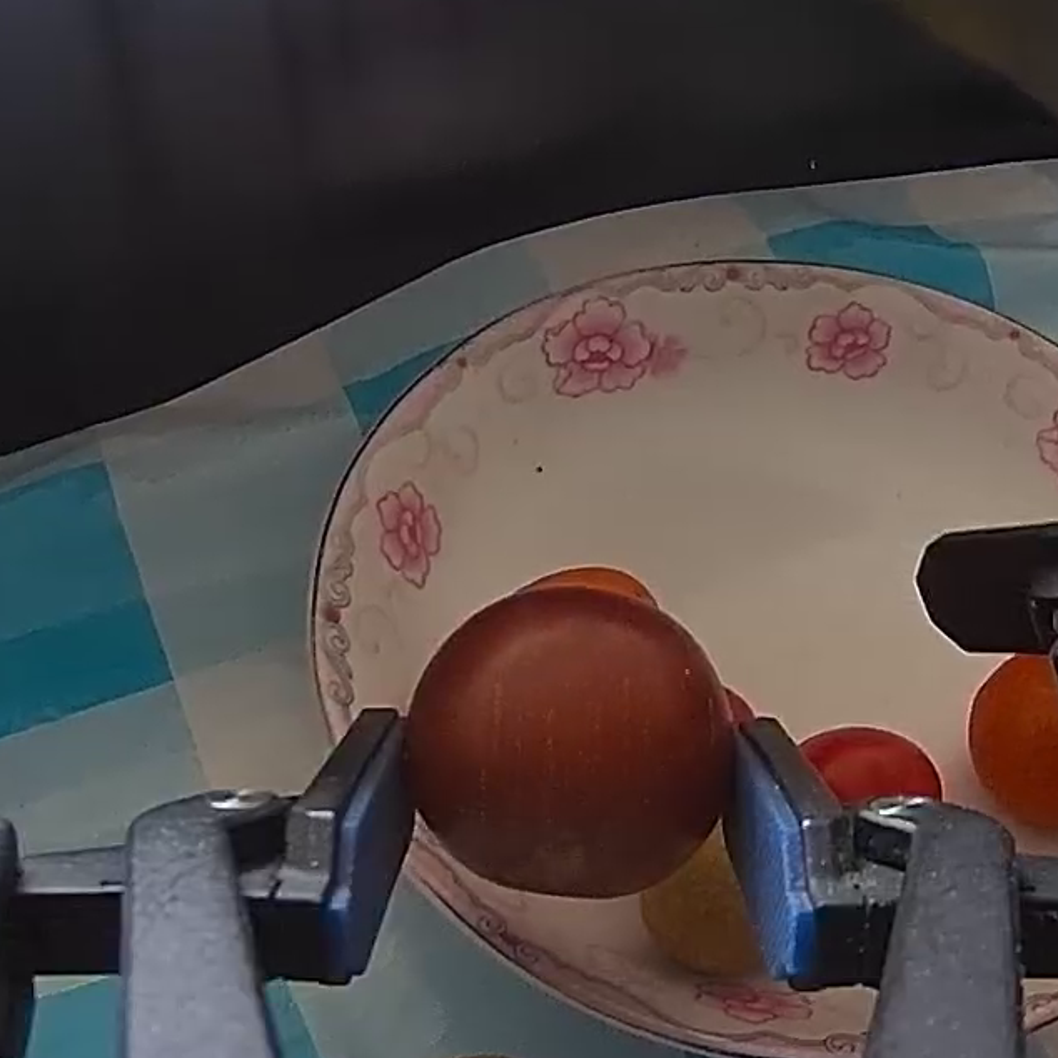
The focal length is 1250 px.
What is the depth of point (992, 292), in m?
0.311
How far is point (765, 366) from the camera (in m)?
0.285
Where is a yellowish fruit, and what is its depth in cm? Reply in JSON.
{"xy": [695, 915], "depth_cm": 18.4}
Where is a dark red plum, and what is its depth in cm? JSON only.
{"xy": [569, 740], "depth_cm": 13.3}
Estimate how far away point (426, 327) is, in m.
0.285
